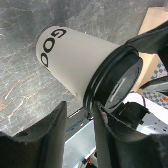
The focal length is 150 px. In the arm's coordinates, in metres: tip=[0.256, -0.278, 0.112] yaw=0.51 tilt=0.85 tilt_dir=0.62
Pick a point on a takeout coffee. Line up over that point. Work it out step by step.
Takeout coffee: at (77, 70)
Spot straight below the gripper: (20, 61)
Gap right in the image ≈ 0.018 m
Gap up in the image ≈ 0.021 m, ignoring height (the point only appears below the landing spot because of the viewpoint)
Image right, in the arm's axes = (cos(yaw), sin(yaw)) = (cos(0.51), sin(0.51)) = (0.873, 0.488)
Image up, in the arm's axes = (-sin(yaw), cos(yaw)) = (-0.488, 0.873)
Move = gap right * image right + gap up * image up = 0.018 * (0.873, 0.488) + 0.021 * (-0.488, 0.873) = (0.005, 0.027) m
Goal = tip + move = (0.256, -0.278) + (0.005, 0.027) = (0.261, -0.251) m
Length of the move = sqrt(0.005^2 + 0.027^2) = 0.027 m
Lined up to begin with (within 0.02 m)? 0.027 >= 0.02, so no
